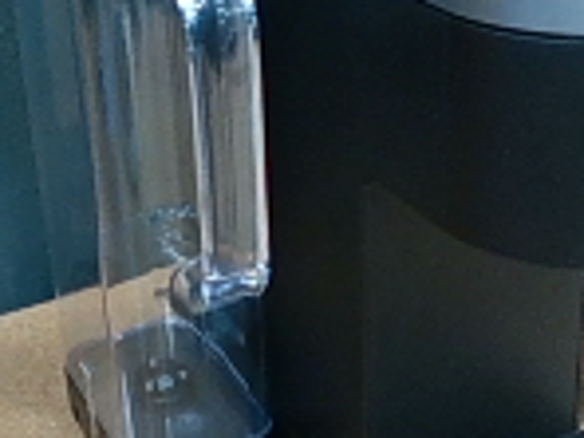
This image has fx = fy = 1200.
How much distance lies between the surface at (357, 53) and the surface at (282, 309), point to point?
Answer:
15.7 cm
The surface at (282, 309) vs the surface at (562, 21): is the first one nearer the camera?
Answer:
no
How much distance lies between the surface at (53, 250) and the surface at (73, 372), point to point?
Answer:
7.0 cm
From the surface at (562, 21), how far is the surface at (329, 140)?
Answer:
13.1 cm
